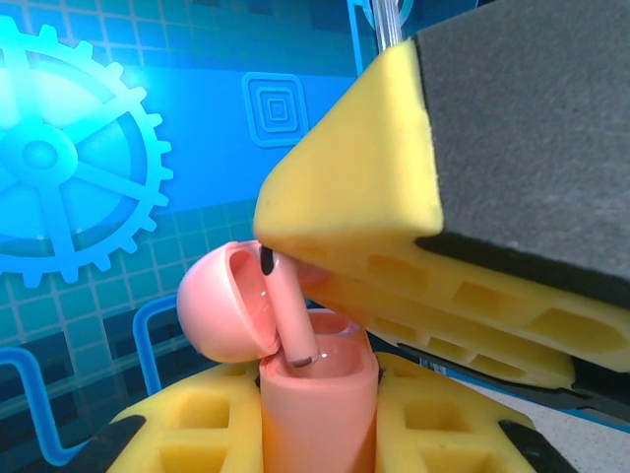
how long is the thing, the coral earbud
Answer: 21 mm
